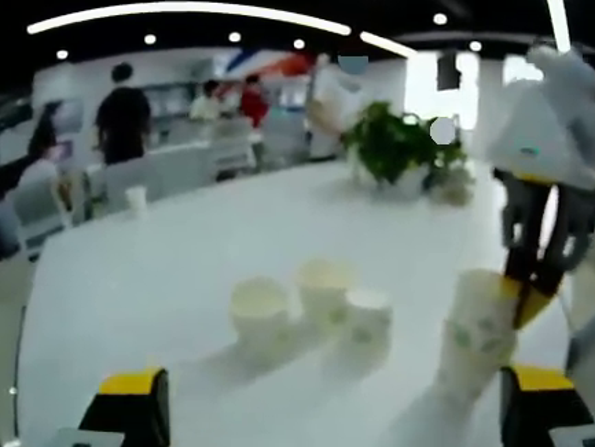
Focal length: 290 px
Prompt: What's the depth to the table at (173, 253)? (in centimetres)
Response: 59.2

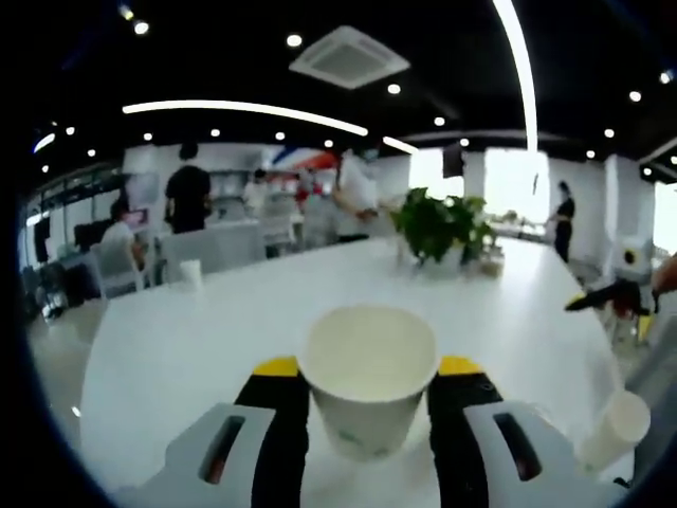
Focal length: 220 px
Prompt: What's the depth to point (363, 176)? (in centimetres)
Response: 153.5

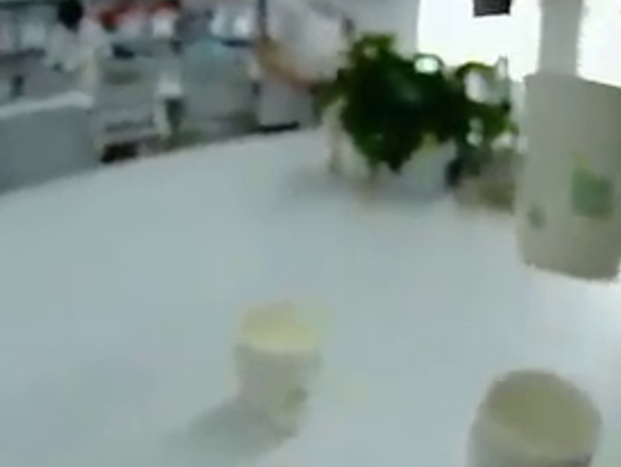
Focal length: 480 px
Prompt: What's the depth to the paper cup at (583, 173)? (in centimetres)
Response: 17.5

